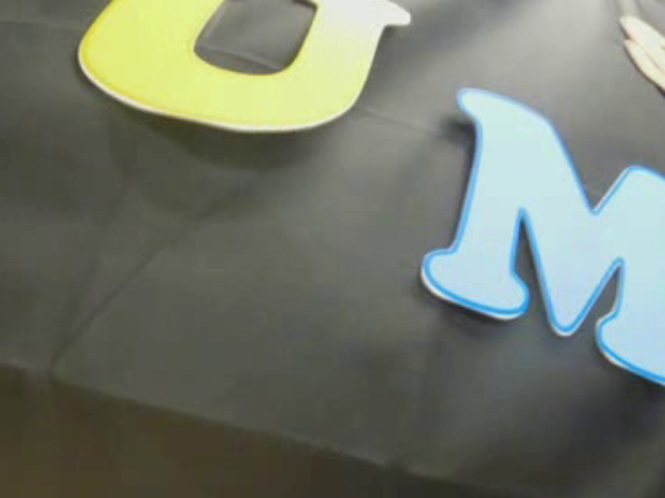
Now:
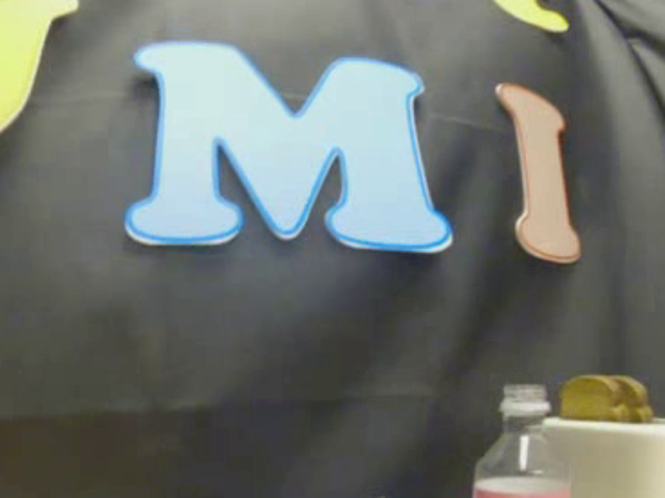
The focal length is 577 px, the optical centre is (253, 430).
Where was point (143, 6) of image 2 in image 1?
[462, 44]
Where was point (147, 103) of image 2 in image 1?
[459, 148]
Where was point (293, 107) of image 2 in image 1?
[591, 202]
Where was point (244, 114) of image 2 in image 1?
[549, 193]
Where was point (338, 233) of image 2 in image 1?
[603, 344]
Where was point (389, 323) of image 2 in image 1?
[612, 444]
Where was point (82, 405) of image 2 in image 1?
[322, 438]
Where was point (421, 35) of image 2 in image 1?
out of view
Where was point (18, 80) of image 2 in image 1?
[349, 76]
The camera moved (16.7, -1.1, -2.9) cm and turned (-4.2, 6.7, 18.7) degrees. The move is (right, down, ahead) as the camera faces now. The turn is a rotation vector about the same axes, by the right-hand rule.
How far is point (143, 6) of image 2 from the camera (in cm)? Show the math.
In image 1: (462, 44)
Lens distortion: too large to triangulate
Depth by eye ~ 55.3 cm
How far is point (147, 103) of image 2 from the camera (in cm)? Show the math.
In image 1: (459, 148)
Lens distortion: too large to triangulate
Depth by eye ~ 56.2 cm
